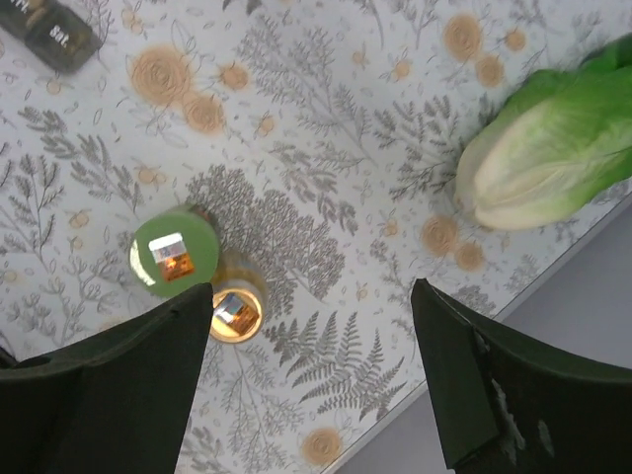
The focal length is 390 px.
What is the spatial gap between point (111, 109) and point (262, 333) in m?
0.221

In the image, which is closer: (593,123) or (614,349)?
(593,123)

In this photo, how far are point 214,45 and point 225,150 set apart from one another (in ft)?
0.267

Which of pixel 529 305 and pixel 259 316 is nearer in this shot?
pixel 259 316

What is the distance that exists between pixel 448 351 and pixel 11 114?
33.7 cm

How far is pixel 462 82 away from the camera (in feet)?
1.166

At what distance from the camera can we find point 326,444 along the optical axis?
38.4 centimetres

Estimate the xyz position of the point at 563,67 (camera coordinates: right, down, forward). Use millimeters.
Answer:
(242, -170, 376)

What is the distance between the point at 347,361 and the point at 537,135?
10.03 inches

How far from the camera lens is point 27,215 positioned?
0.294 metres

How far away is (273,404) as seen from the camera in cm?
36.4

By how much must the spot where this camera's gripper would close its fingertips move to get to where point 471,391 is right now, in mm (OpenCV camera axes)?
(39, 18, -55)

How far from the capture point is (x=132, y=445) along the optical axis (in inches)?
3.36

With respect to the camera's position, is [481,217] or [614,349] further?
[614,349]

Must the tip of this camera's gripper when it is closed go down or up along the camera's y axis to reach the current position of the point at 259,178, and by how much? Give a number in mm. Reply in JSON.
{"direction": "up", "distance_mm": 72}

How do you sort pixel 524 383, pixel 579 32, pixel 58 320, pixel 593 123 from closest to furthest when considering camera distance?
pixel 524 383, pixel 593 123, pixel 58 320, pixel 579 32

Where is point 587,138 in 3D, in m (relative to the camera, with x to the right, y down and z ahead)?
(0.202, -0.076, 0.286)

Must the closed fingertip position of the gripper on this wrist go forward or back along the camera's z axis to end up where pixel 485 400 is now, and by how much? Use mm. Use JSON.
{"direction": "back", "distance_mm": 63}

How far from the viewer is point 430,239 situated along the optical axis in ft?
1.225

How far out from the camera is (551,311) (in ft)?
1.327

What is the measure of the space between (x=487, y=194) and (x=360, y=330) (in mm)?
168

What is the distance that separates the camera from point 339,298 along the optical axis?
36.2 centimetres

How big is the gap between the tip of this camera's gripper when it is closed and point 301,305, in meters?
0.210

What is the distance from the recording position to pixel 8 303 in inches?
11.85

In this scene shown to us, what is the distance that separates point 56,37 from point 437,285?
370 millimetres

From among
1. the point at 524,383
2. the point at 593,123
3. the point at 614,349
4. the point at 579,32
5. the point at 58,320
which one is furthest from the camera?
the point at 579,32

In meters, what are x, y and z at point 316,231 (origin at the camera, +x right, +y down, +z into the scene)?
(0.000, -0.009, 0.347)
